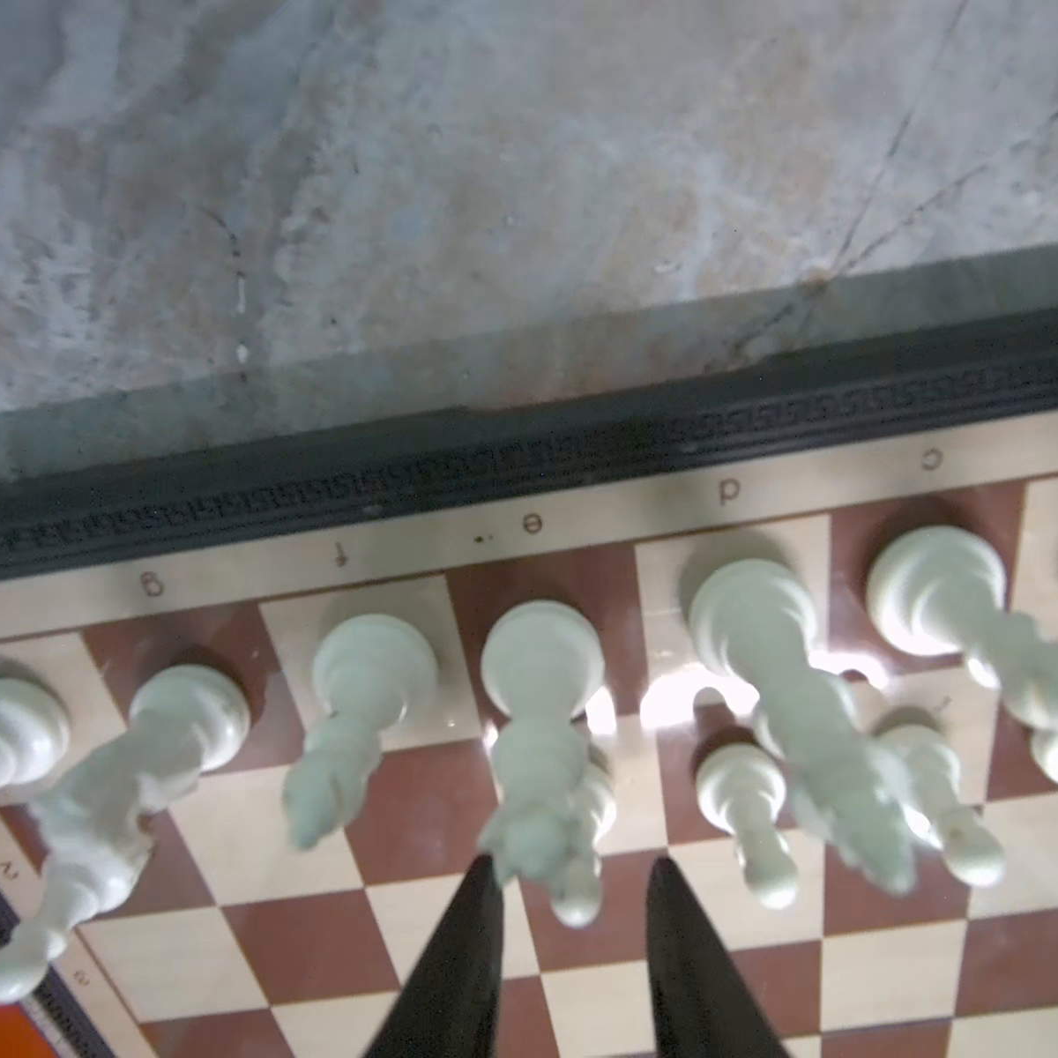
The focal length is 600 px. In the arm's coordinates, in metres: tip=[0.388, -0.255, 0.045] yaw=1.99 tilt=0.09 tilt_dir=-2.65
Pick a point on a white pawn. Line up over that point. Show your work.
White pawn: pixel (577, 897)
Where the gripper would land: (566, 889)
Error right in the image: about 0.001 m
Error up in the image: about 0.002 m
Image right, in the arm's axes = (cos(yaw), sin(yaw)) = (cos(1.99), sin(1.99)) = (-0.407, 0.913)
Image up, in the arm's axes = (-sin(yaw), cos(yaw)) = (-0.913, -0.407)
Move = error right * image right + error up * image up = 0.001 * (-0.407, 0.913) + 0.002 * (-0.913, -0.407) = (-0.002, 0.000) m
Goal = tip + move = (0.388, -0.255) + (-0.002, 0.000) = (0.386, -0.255) m
Distance to move = sqrt((-0.002)^2 + 0.000^2) = 0.002 m
Lined up before moving (within 0.02 m)? 0.002 < 0.02, so yes
